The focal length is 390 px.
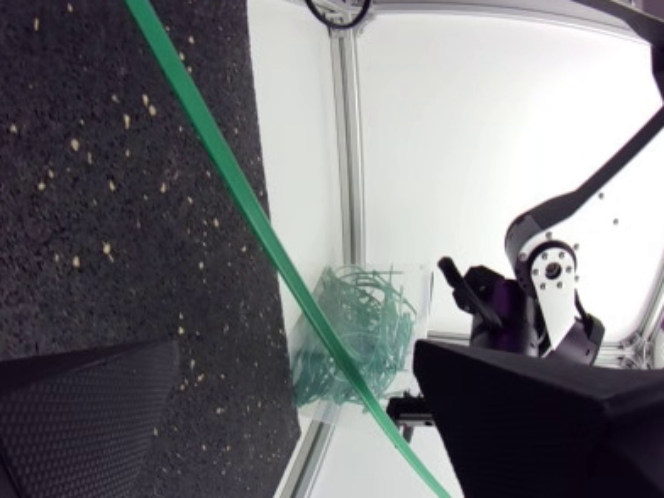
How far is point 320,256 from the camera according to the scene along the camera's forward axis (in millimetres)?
631

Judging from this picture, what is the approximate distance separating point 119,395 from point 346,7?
0.626 m

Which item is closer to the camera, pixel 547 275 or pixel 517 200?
pixel 547 275

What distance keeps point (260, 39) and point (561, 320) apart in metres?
0.382

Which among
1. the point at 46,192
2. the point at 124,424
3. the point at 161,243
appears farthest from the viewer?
the point at 161,243

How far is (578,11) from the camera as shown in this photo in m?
0.449

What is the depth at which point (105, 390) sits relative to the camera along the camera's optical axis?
61mm

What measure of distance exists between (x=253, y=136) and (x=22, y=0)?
0.237 m

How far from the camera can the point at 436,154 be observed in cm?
68.9

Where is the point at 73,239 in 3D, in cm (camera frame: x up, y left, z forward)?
(0.4, 12.1, 15.2)

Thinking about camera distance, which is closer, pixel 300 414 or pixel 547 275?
pixel 547 275

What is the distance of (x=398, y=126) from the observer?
0.679 meters

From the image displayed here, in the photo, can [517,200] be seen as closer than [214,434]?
No

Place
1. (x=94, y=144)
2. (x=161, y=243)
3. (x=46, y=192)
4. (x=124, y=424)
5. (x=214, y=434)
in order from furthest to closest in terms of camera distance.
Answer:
1. (x=214, y=434)
2. (x=161, y=243)
3. (x=94, y=144)
4. (x=46, y=192)
5. (x=124, y=424)

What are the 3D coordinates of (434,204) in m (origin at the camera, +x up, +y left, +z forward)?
(0.087, -0.201, 0.734)

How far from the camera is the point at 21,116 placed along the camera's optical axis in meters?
0.113

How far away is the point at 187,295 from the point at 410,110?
1.816 feet

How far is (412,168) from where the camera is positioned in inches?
28.06

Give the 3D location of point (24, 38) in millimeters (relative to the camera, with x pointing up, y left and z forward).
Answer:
(89, 126, 103)

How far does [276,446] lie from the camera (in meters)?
0.448

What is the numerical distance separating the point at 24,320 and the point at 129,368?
0.103 m

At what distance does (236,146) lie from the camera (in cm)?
30.1

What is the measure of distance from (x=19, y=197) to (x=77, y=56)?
0.238ft
